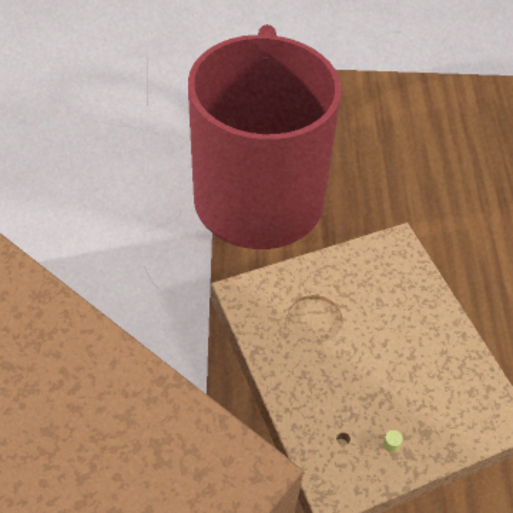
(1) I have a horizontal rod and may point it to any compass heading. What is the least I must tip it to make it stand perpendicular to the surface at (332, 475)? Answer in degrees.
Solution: 90
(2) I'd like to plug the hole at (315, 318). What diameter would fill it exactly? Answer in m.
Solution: 0.03
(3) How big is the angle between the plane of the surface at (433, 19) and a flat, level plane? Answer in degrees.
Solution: 0
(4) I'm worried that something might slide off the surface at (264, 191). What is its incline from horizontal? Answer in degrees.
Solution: 90
